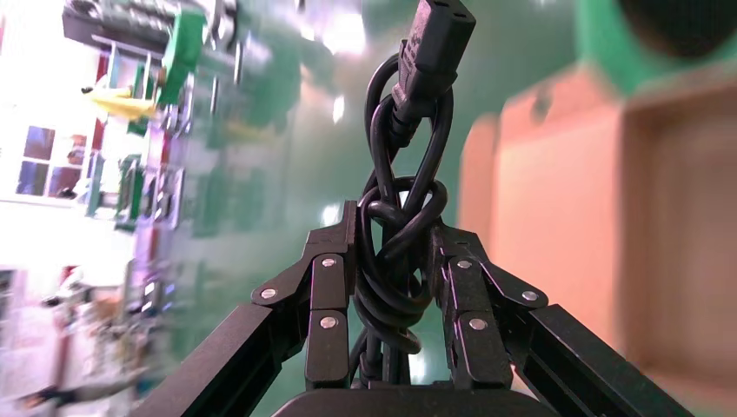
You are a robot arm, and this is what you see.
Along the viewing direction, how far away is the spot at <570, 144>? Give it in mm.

389 mm.

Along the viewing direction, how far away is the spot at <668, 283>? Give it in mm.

323 mm.

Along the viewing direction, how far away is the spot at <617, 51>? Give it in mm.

372 mm.

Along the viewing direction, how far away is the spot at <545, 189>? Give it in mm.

409 mm.

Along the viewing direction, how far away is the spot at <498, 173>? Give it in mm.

463 mm.

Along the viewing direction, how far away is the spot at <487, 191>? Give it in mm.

478 mm.

